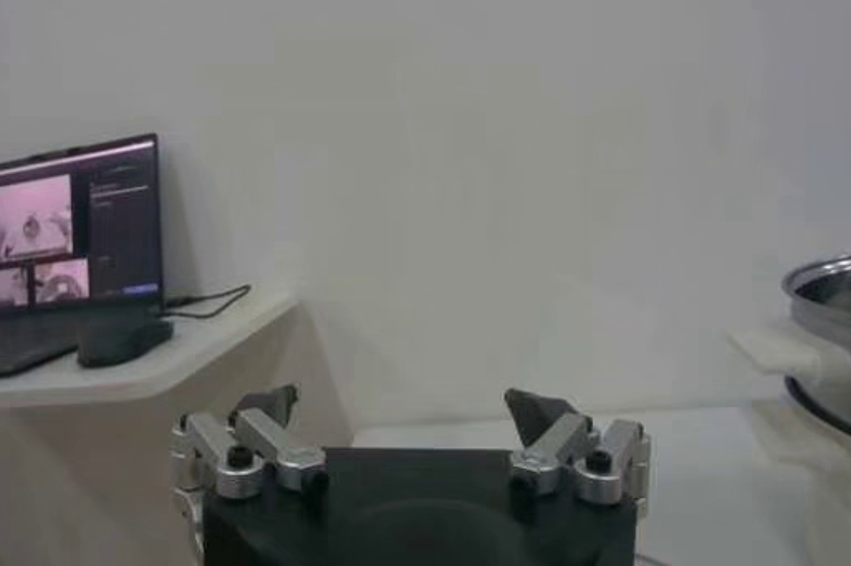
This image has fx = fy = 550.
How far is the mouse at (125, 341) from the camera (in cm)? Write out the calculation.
Actual size ≈ 8.6 cm
Edges: (79, 345), (169, 338)
Size in pixels = sqrt((169 - 79)^2 + (345 - 338)^2) = 90 px
Distance = focal length * actual size / size in pixels = 550 * 8.6 / 90 = 52.6 cm
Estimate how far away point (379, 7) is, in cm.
71.9
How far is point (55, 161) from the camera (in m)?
0.819
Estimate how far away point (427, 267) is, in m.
0.746
